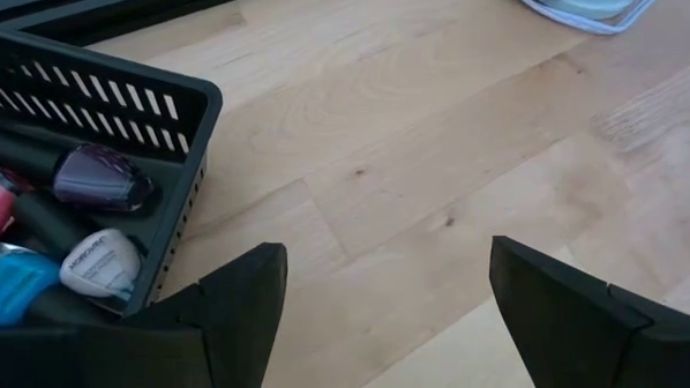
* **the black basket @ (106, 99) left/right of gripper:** Left.
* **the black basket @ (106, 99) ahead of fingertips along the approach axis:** 2.0 inches.
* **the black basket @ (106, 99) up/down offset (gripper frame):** Up 1.4 inches.
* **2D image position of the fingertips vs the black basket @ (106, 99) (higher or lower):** Lower.
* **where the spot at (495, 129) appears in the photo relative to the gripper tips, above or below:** Above.
